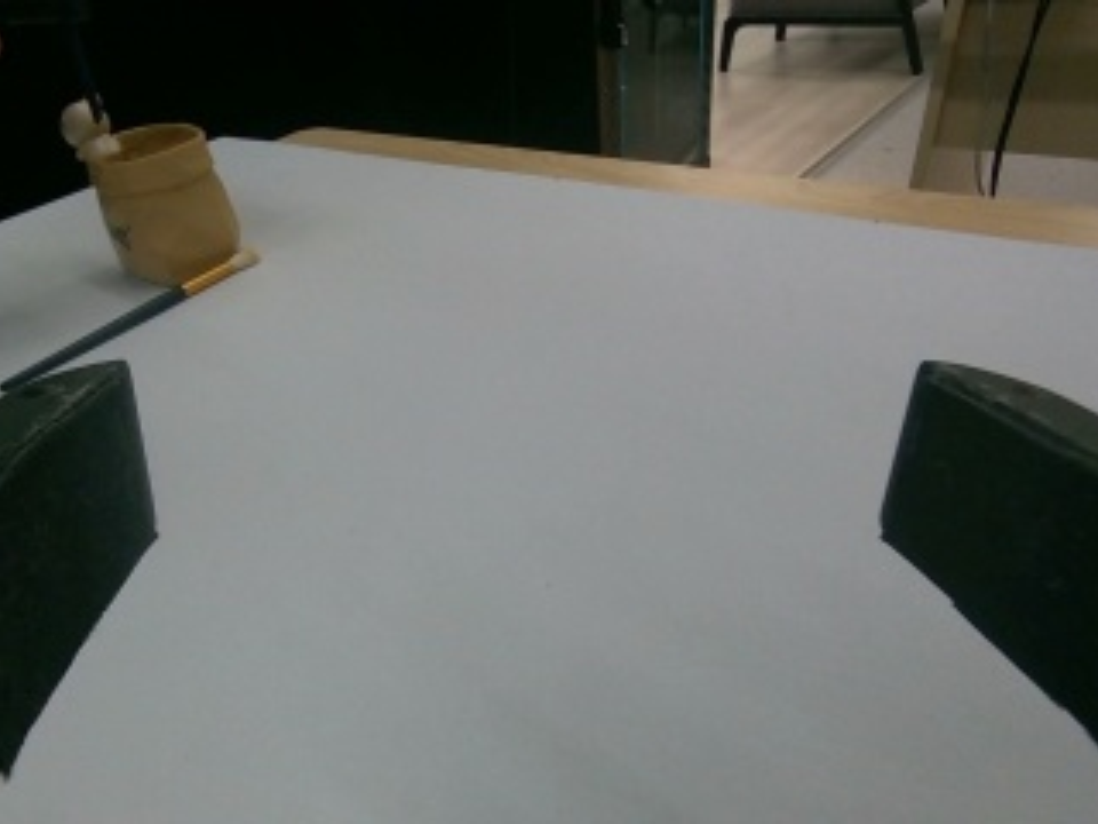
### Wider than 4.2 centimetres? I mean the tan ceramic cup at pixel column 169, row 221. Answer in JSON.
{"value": true}

